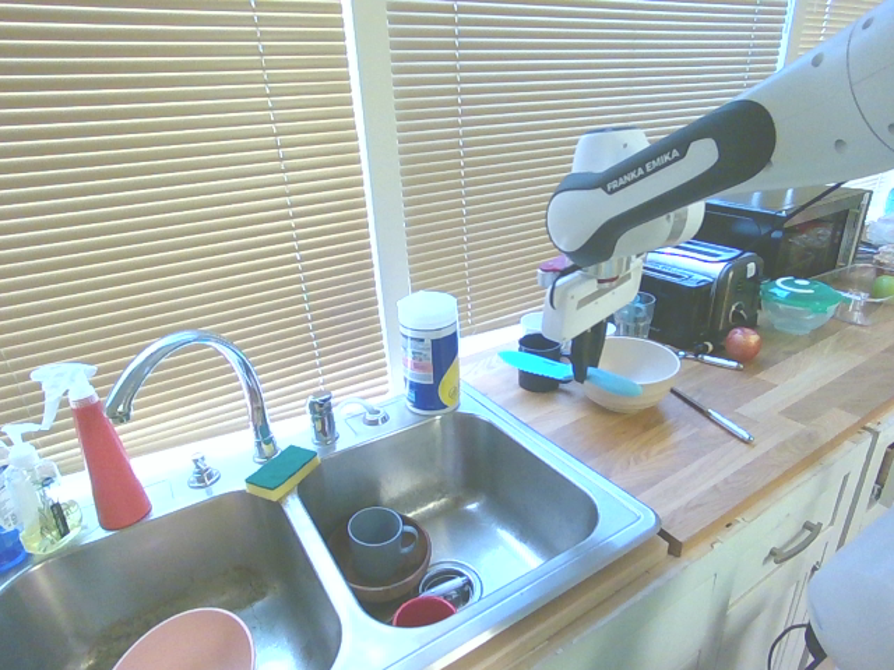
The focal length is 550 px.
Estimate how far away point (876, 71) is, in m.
0.354
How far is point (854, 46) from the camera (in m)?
0.365
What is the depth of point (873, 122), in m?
0.368
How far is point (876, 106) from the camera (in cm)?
36.1
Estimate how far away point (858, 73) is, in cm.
36.3
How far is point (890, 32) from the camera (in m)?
0.346
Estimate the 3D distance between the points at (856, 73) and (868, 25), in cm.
3.1
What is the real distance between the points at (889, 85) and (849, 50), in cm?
3.8
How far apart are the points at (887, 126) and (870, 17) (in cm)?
7.2
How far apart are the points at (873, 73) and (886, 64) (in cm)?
0.8
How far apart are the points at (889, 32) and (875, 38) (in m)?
0.008
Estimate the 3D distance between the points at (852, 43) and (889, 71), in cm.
3.5
